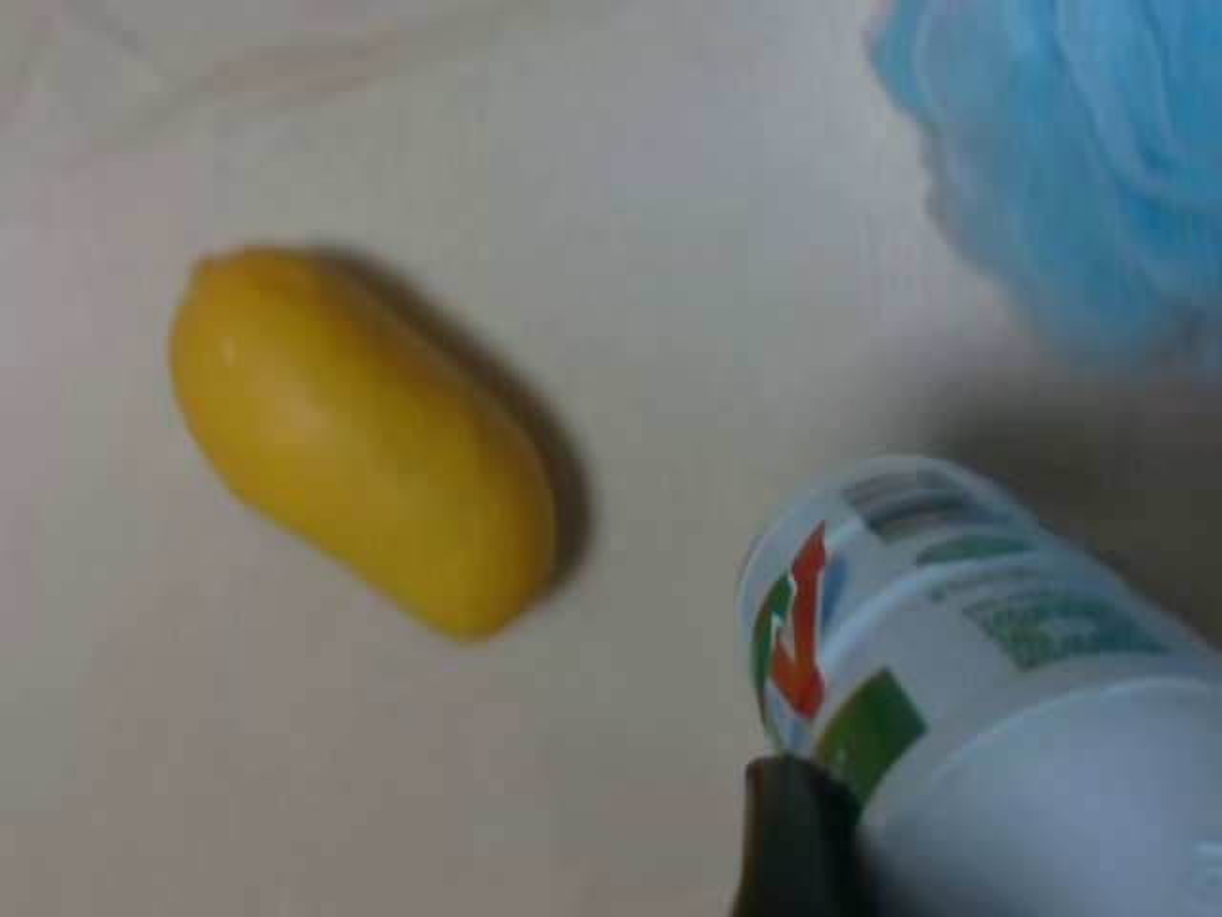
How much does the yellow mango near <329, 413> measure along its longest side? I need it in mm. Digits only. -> 114
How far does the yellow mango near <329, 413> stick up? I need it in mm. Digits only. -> 55
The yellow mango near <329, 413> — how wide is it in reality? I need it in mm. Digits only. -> 58
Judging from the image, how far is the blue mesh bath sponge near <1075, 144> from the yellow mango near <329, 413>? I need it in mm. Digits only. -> 176
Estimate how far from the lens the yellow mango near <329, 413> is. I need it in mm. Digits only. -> 276
